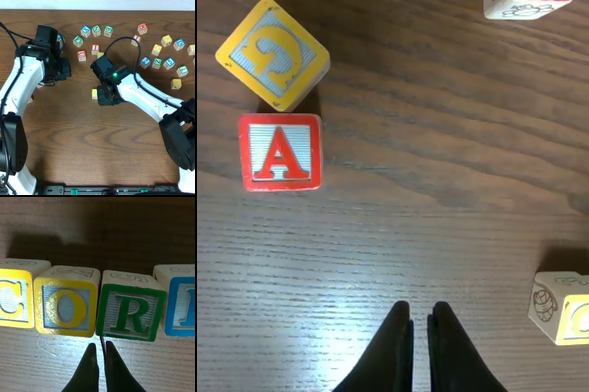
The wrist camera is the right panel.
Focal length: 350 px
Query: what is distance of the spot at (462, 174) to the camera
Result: 188 millimetres
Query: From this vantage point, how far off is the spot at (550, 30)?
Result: 179 millimetres
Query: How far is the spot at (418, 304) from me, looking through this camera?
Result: 200 millimetres
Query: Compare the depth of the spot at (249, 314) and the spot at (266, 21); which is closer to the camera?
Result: the spot at (266, 21)
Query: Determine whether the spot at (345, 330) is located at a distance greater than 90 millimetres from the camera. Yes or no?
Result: yes
